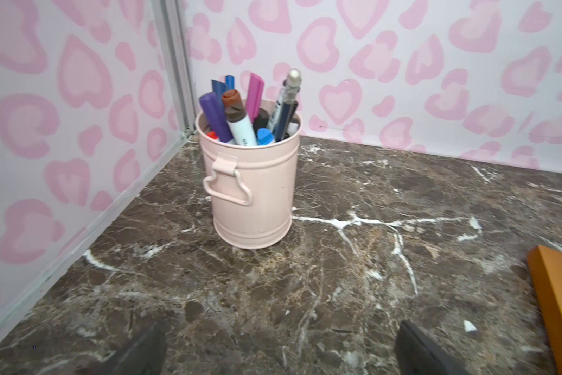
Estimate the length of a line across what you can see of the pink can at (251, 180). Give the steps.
Actual size: about 8.3 cm
Edge pixels: (203, 180), (294, 181)
Apparent size = sqrt((294 - 203)^2 + (181 - 180)^2) = 91 px
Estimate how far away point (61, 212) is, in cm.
27.7
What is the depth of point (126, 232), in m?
0.258
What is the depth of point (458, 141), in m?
0.429
